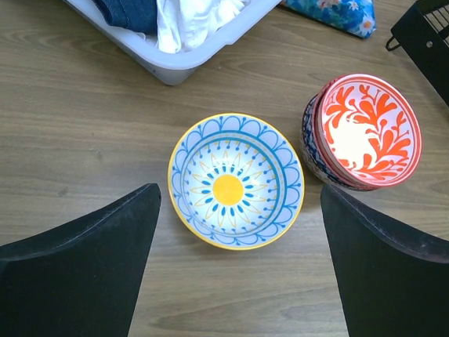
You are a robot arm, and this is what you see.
> I need the width of the yellow-rimmed bowl at pixel (x=235, y=190). In cm, please. Round it.
Probably around 12 cm.
> What's the as-the-crow-flies distance from the yellow-rimmed bowl at pixel (x=235, y=190) to the red-orange floral bowl at pixel (x=364, y=129) in cm? Round it.
I get 16 cm.
> Work out how far the white laundry basket at pixel (x=117, y=39) is from the blue patterned bowl at pixel (x=312, y=145). In cm, please. Round it.
Around 19 cm.
> Is the white laundry basket at pixel (x=117, y=39) or the yellow-rimmed bowl at pixel (x=235, y=190) the nearer one?
The white laundry basket is nearer the lens.
